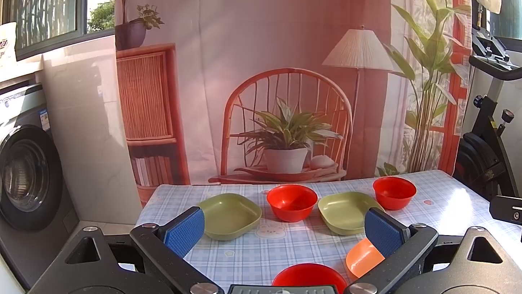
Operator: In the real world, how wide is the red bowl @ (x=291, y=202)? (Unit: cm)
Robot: Approximately 11.3 centimetres.
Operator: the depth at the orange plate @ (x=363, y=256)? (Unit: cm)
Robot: Approximately 49.1 centimetres.
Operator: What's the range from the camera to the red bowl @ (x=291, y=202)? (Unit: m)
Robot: Approximately 0.676 metres.
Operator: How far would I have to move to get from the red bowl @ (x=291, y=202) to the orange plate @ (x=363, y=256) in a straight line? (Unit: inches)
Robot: Approximately 9.6 inches.
